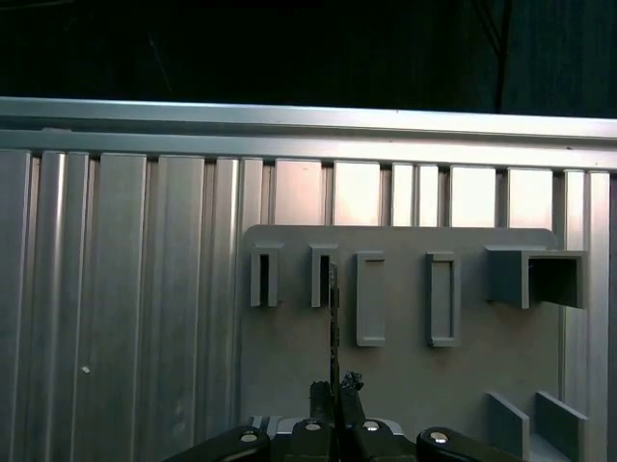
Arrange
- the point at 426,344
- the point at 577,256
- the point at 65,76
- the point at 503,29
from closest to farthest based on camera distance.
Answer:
the point at 577,256 → the point at 426,344 → the point at 503,29 → the point at 65,76

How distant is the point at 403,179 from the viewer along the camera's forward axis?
0.846 ft

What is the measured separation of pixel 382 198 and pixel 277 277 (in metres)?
0.089

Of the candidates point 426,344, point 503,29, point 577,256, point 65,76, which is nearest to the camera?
point 577,256

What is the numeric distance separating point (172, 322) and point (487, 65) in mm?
1155

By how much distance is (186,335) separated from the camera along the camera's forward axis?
252mm

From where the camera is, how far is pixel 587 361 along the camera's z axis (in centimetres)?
25.4

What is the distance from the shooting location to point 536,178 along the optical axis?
26.0 centimetres

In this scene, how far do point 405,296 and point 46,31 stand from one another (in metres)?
1.292

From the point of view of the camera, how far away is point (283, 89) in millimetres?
1065

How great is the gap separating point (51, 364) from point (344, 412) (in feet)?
0.708

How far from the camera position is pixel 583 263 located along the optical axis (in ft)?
0.699

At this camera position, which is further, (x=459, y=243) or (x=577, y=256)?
(x=459, y=243)

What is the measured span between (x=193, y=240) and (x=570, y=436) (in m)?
0.257

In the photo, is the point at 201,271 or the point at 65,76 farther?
the point at 65,76

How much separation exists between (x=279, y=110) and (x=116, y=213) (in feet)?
0.423

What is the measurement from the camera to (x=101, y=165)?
0.836ft

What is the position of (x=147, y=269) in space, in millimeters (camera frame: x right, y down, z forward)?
(-105, 22, 253)

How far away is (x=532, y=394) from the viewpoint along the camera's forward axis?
248 millimetres

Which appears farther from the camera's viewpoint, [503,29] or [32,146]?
[503,29]

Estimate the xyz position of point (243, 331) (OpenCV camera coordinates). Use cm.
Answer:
(-4.1, 6.2, 24.8)

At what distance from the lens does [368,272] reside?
24.1cm

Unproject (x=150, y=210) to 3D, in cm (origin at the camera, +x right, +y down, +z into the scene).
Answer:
(-10.4, -1.7, 25.5)
